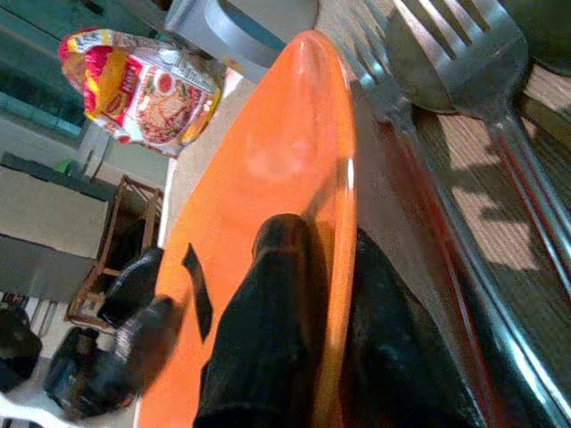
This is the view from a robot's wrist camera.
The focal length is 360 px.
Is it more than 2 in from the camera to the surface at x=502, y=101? Yes.
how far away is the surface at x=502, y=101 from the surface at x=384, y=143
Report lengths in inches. 1.8 in.
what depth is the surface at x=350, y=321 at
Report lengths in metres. 0.064 m.
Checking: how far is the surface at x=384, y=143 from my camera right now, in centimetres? 14.5 cm.
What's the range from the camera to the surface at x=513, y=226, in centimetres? 9.6 cm.
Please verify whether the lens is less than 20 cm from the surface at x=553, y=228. Yes.
